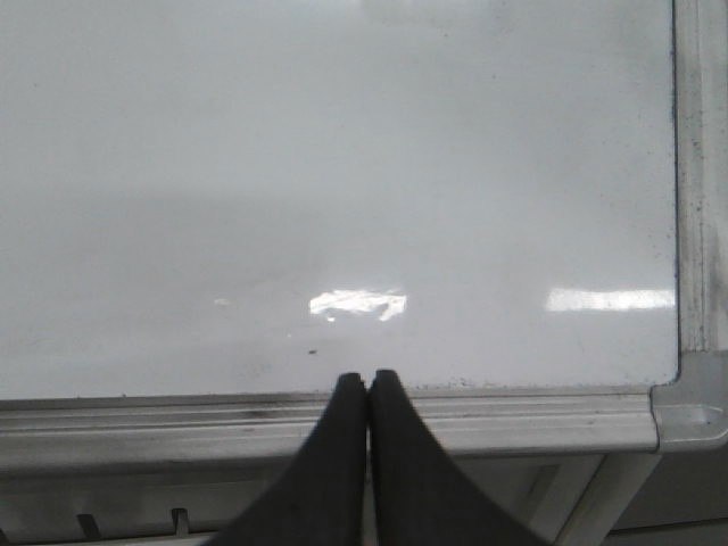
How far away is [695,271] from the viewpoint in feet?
0.609

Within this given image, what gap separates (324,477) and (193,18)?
140 mm

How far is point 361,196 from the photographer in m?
0.171

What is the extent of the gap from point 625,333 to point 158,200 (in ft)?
0.497

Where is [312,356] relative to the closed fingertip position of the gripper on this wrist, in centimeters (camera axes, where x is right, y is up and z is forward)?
(-1.8, 0.3, 5.1)

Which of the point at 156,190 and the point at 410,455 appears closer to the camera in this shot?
the point at 410,455

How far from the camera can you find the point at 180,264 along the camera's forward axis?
0.162 m

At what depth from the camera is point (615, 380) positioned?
0.594 ft

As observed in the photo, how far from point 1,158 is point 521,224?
0.153 m

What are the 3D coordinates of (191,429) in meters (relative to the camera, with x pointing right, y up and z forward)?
(-0.050, -0.047, 0.157)

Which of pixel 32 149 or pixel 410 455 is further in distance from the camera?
pixel 32 149

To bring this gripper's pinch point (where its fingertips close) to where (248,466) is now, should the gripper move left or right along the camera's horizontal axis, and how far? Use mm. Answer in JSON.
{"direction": "left", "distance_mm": 35}

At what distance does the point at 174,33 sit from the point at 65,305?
8.4 centimetres

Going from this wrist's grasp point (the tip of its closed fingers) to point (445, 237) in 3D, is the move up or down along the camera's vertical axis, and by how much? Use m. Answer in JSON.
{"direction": "up", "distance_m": 0.039}

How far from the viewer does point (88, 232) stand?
0.520 feet

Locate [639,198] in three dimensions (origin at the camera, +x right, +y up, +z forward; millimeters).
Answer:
(89, 21, 184)

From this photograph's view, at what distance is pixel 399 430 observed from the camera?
0.088 meters

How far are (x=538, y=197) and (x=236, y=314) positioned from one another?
0.102m

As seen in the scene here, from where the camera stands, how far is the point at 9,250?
0.155 metres

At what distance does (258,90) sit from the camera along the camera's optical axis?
6.54 inches

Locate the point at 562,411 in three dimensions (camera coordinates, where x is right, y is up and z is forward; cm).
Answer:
(6.1, -4.7, 17.5)

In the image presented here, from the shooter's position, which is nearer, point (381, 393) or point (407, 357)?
point (381, 393)

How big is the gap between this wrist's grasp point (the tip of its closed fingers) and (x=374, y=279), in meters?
0.060

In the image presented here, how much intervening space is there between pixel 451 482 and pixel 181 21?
148 mm

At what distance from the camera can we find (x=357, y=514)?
0.068 m
